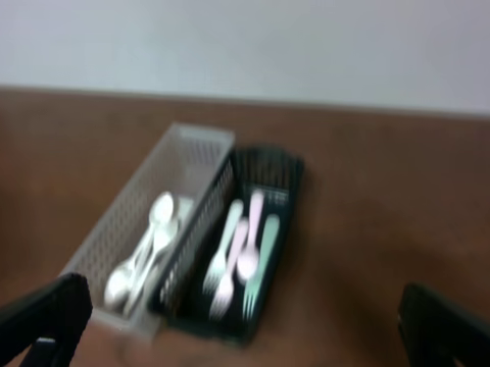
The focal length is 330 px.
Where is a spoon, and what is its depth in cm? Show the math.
Position in the image: (161, 212)
Opposite edges: (107, 304), (171, 194)
Span in pixels = √((171 - 107)² + (304 - 194)²) = 127 px
Real span ≈ 19.5 cm
Depth = focal length · real span / span in pixels = 330 · 19.5 / 127 = 50.7 cm
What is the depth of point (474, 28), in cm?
55.2
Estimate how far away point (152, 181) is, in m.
0.56
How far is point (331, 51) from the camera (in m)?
0.65
